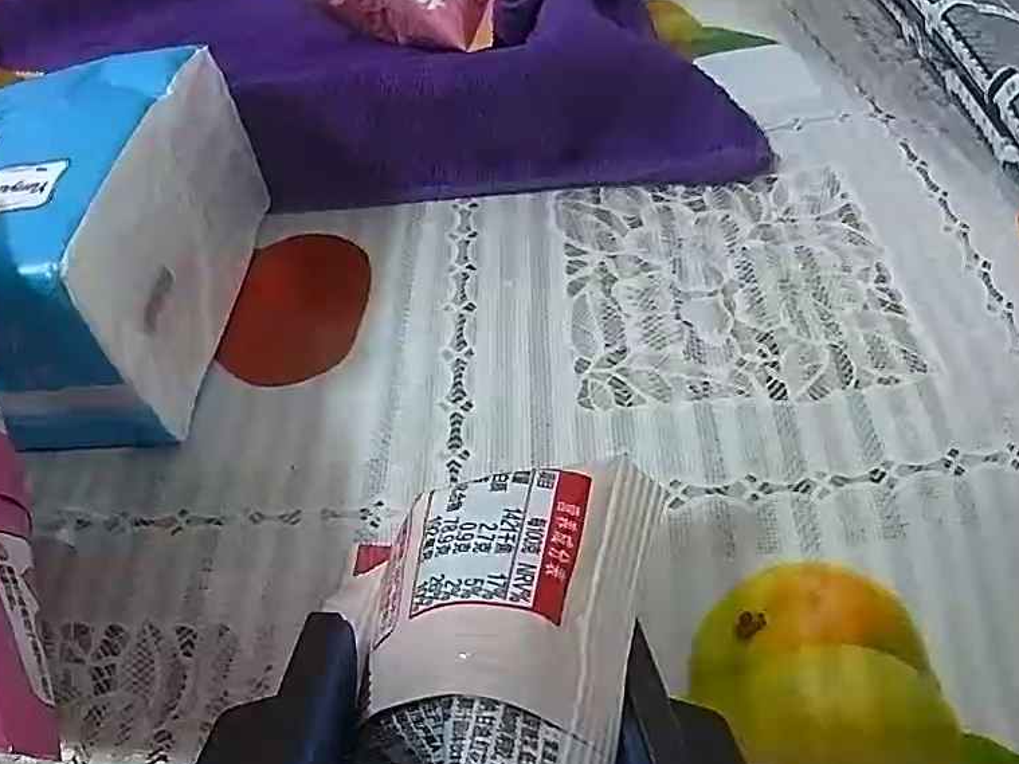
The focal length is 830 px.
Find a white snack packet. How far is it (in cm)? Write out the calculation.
Pixel: (496, 615)
Edges: (367, 690), (619, 721)
Span in pixels = √((619 - 367)² + (721 - 690)²) = 254 px
Real span ≈ 3.0 cm
Distance = focal length · real span / span in pixels = 830 · 3.0 / 254 = 9.8 cm
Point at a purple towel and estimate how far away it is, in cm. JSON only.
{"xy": [577, 100], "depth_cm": 19.4}
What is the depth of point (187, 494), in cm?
16.0
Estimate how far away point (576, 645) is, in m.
0.09
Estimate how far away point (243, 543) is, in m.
0.15
